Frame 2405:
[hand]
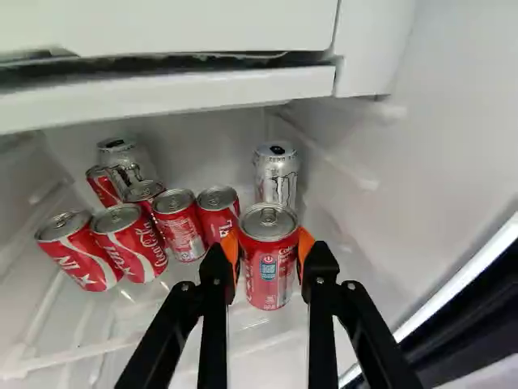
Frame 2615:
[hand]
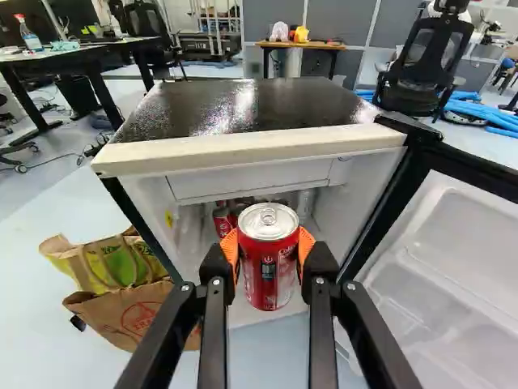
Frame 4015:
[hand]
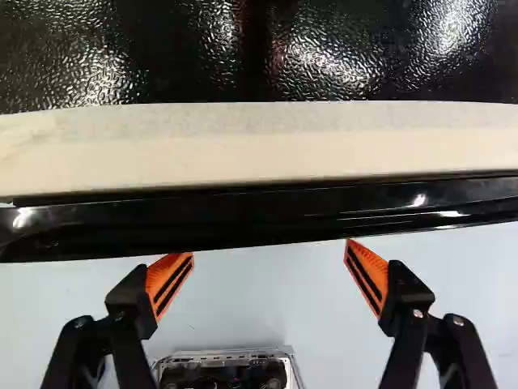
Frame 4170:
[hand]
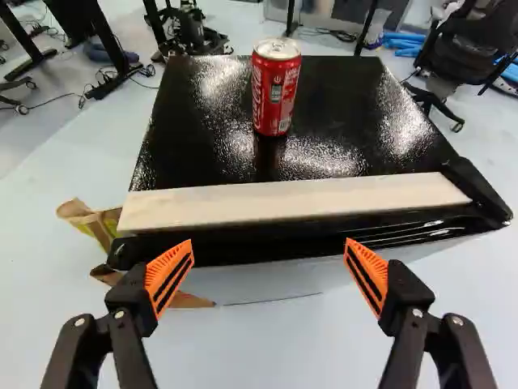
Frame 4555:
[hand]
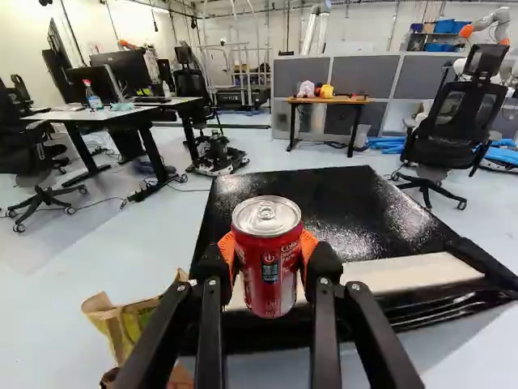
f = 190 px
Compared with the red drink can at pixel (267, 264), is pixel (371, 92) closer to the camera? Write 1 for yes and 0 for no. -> 0
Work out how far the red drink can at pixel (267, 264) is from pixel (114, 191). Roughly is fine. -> about 2.60 meters
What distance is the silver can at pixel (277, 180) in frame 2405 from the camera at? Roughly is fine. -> about 0.26 meters
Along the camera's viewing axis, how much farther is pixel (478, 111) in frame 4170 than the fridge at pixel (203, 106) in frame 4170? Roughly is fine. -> about 1.47 meters
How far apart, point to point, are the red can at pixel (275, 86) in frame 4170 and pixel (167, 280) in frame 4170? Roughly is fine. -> about 0.23 meters
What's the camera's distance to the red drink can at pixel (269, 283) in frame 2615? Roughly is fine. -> about 0.19 meters
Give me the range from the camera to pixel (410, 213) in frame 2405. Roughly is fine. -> about 0.14 meters
